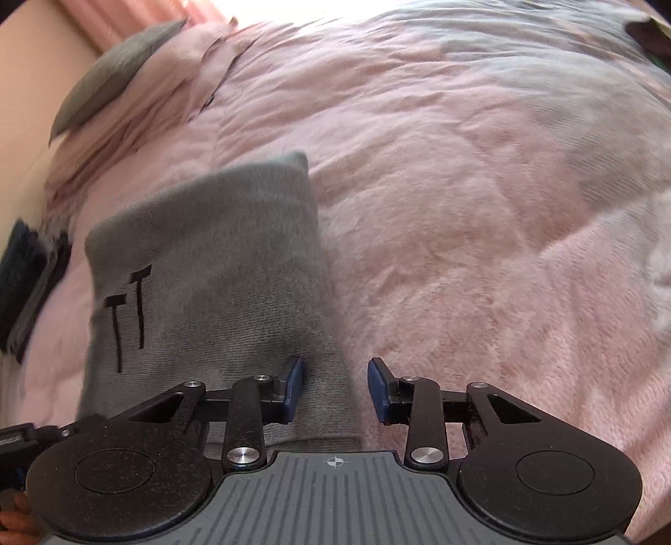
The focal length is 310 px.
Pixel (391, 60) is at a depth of 36.8 cm.
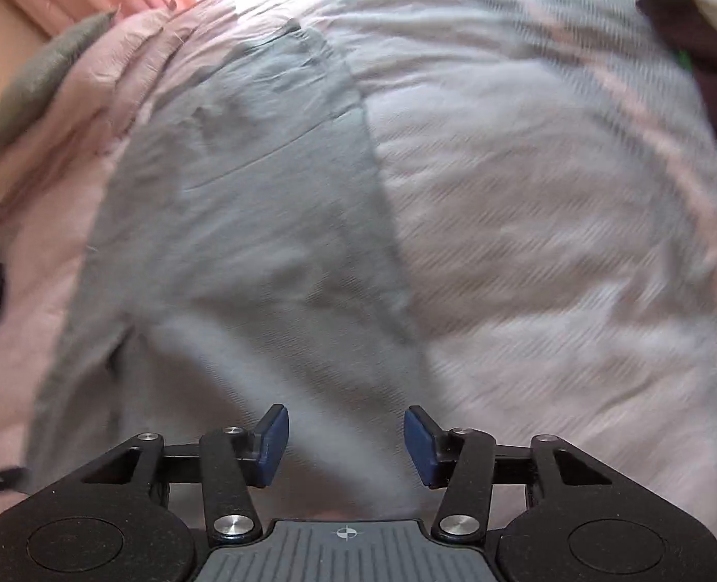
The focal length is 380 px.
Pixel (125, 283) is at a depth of 41.2 cm.
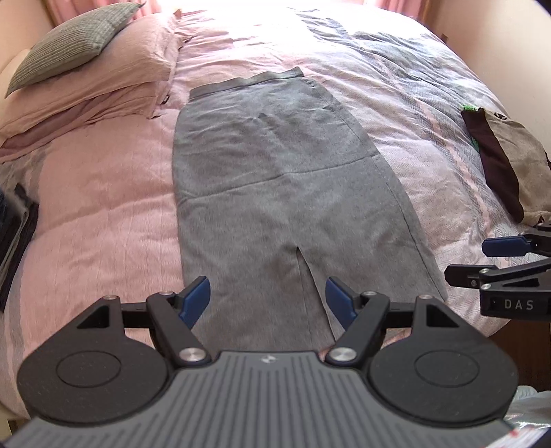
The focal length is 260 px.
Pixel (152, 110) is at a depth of 60.0 cm.
